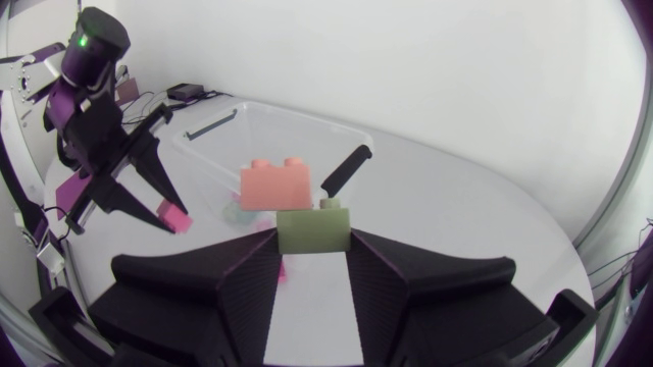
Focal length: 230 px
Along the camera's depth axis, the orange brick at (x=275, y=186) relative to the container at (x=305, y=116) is closer.
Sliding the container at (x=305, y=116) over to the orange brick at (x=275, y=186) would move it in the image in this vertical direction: down.
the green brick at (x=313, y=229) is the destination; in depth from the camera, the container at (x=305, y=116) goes closer
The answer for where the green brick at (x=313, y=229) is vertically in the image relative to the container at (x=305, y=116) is down.
